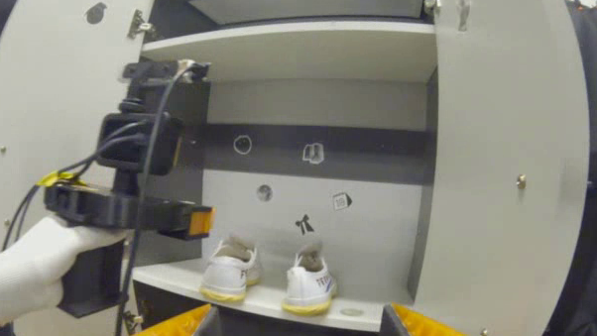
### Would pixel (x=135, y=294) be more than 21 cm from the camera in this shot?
Yes.

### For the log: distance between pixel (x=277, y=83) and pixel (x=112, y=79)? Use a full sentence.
Pixel (x=112, y=79) lies at a distance from pixel (x=277, y=83) of about 36.4 cm.

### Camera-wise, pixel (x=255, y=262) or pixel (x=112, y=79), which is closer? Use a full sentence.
Between pixel (x=112, y=79) and pixel (x=255, y=262), the nearer to the camera turns out to be pixel (x=112, y=79).

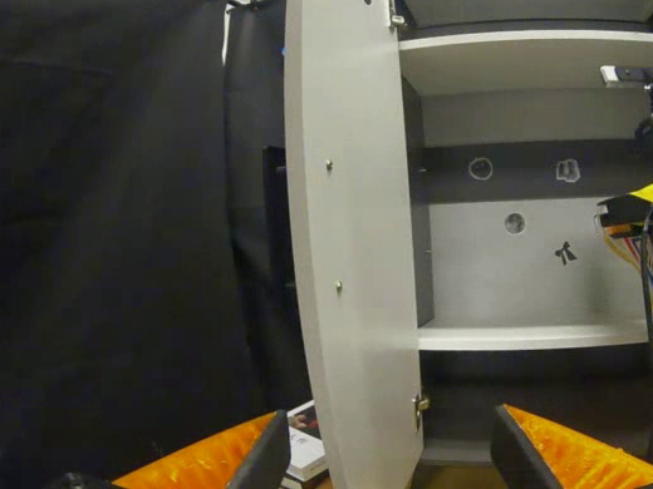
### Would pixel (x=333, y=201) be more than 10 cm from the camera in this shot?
Yes.

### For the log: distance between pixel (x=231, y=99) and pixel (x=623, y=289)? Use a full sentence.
Pixel (x=623, y=289) lies at a distance from pixel (x=231, y=99) of about 118.2 cm.

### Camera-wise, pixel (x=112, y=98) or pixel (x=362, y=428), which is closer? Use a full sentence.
Between pixel (x=362, y=428) and pixel (x=112, y=98), the nearer to the camera turns out to be pixel (x=362, y=428).

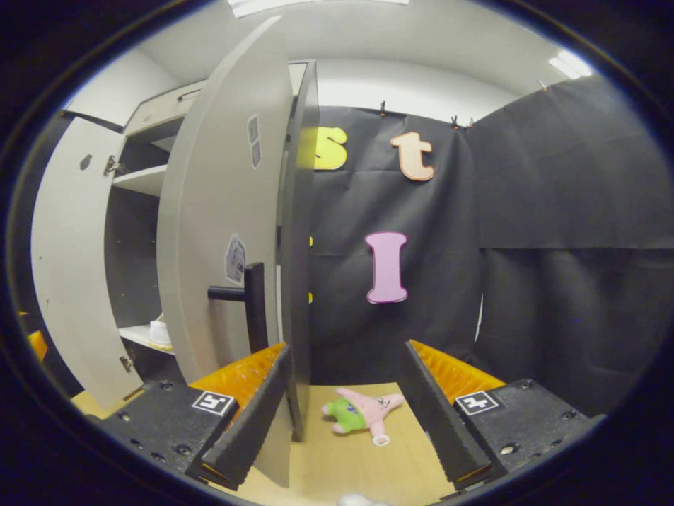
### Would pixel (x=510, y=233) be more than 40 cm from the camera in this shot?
Yes.

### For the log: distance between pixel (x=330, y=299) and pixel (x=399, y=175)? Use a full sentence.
Pixel (x=399, y=175) lies at a distance from pixel (x=330, y=299) of about 66.3 cm.

